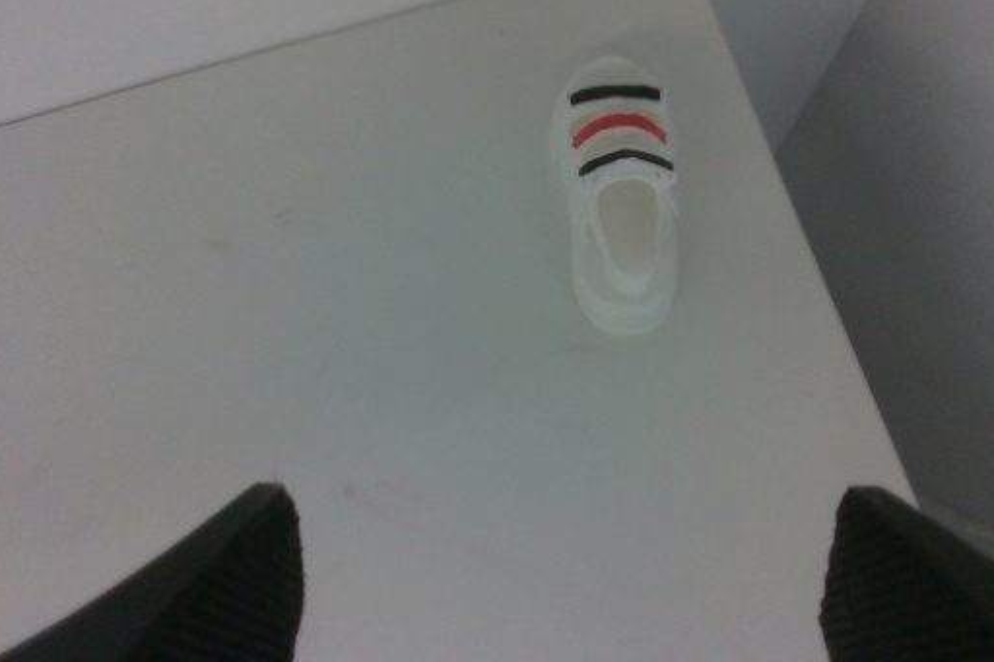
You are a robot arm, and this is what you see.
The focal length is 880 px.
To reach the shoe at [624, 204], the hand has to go right.
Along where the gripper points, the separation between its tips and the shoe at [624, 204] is 297 mm.
